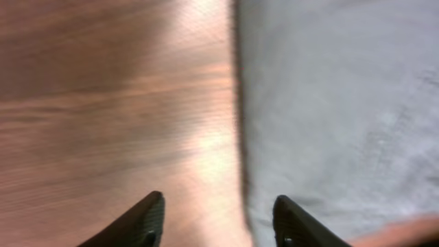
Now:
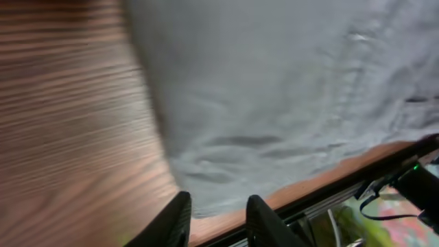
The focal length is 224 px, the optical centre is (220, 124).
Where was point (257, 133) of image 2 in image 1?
[305, 193]
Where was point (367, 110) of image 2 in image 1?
[401, 180]
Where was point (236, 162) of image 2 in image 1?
hidden
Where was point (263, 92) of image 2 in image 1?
[309, 165]
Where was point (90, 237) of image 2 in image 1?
out of view
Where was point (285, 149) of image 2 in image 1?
[327, 208]
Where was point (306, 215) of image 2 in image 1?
out of view
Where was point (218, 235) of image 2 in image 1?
out of view
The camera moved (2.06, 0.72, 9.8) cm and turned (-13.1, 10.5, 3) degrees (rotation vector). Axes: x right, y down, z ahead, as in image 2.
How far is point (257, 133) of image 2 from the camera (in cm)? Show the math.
Same point in image 1: (305, 193)
Lens distortion: small
With the camera's turn undone = (305, 193) rotated by (13.1, -10.5, -3) degrees = (260, 135)
Parallax in x = 260 - 257 = 3 px, too small to triangulate
Depth ≈ 20.3 cm
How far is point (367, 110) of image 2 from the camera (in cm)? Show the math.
Same point in image 1: (401, 180)
Lens distortion: small
With the camera's turn undone = (401, 180) rotated by (13.1, -10.5, -3) degrees = (339, 117)
Parallax in x = 339 - 367 = -28 px
Pixels from centre = 339 - 220 = 119 px
Depth = (focal length · move right - pixels from centre · move ahead) / parallax = (224 · 2.06 - 119 · 9.8) / (-28) = (461.44 - 1166.2) / (-28) = -704.76 / (-28) = 25.2 cm
